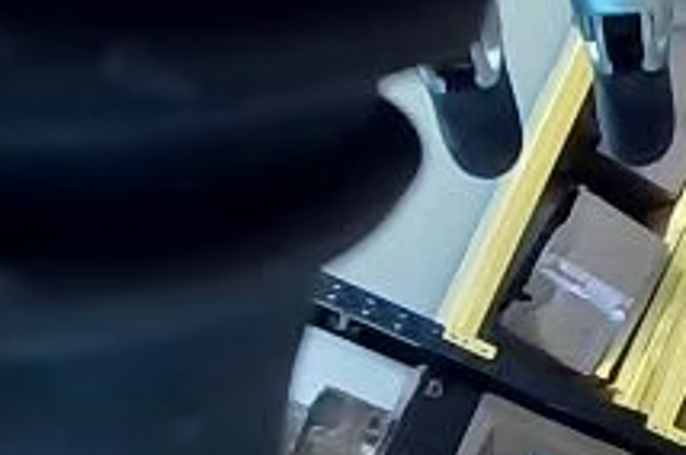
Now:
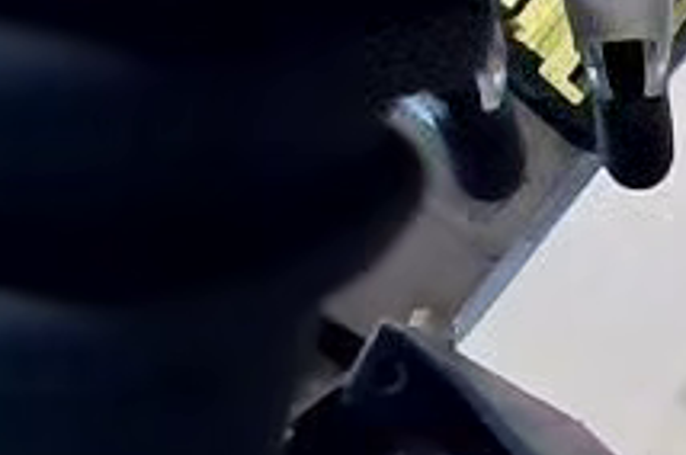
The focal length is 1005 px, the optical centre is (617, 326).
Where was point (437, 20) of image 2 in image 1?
on the gripper
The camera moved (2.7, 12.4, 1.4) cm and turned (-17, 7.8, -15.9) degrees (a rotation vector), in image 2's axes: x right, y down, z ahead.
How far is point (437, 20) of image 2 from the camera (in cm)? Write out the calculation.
Same point in image 1: it moves with the camera, so can't triangulate
Estimated depth ~ 6.3 cm
